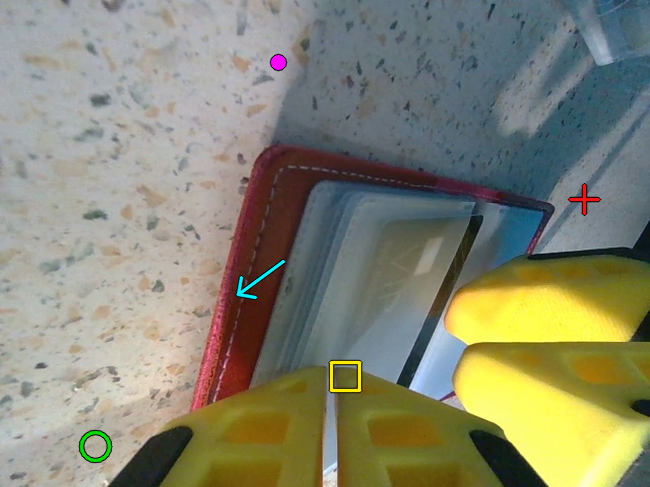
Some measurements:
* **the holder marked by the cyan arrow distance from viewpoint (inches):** 3
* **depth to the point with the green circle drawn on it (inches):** 3
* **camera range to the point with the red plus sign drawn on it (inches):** 9
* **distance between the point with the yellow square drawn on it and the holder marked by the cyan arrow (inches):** 1
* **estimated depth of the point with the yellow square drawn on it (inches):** 3
